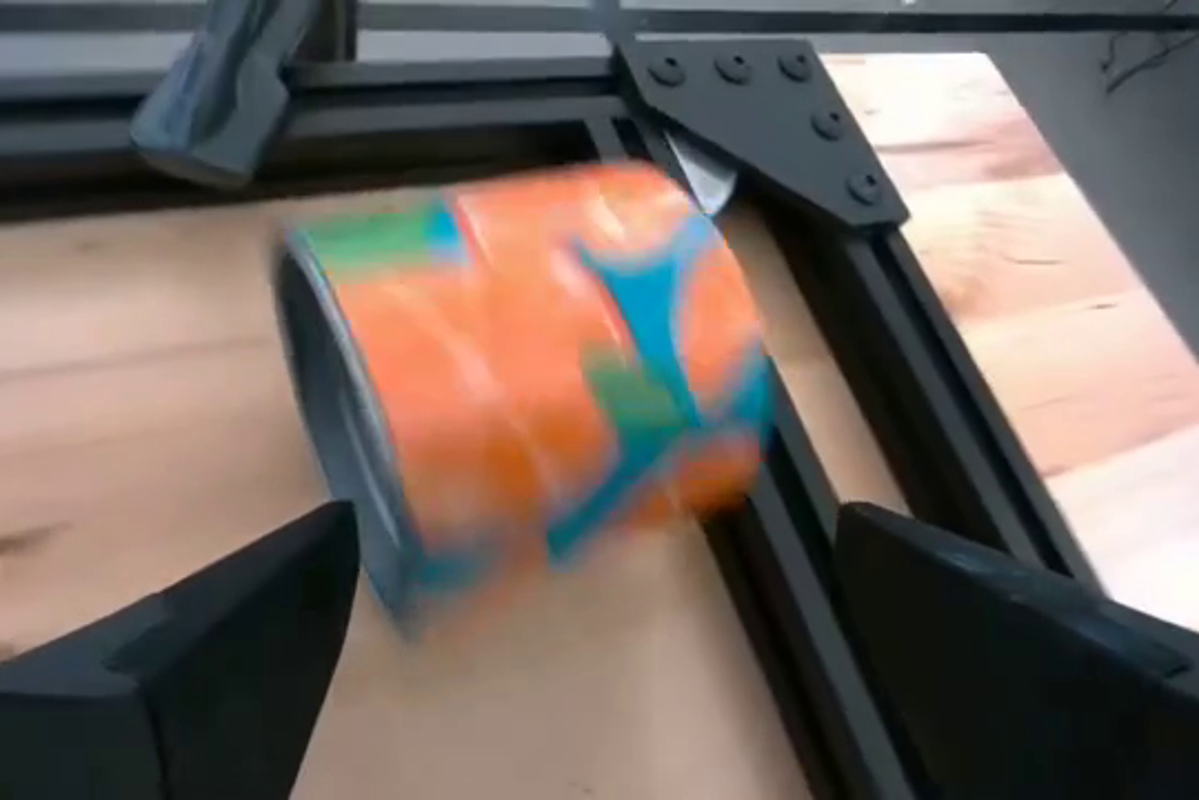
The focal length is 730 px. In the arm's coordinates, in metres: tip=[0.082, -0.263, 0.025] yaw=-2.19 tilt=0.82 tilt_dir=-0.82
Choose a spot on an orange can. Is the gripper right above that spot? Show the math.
Orange can: at (525, 336)
Where the gripper would land: (611, 530)
Offset right in the image ≈ -0.017 m
Offset up in the image ≈ 0.022 m
Image right, in the arm's axes = (cos(yaw), sin(yaw)) = (cos(-2.19), sin(-2.19)) = (-0.580, -0.814)
Image up, in the arm's axes = (-sin(yaw), cos(yaw)) = (0.814, -0.580)
Move = offset right × image right + offset up × image up = -0.017 × (-0.580, -0.814) + 0.022 × (0.814, -0.580) = (0.028, 0.001) m
Target = tip + move = (0.082, -0.263) + (0.028, 0.001) = (0.110, -0.262) m
Distance to move = √(0.028² + 0.001²) = 0.028 m
Lined up (within 0.02 m)? 0.028 ≥ 0.02, so no
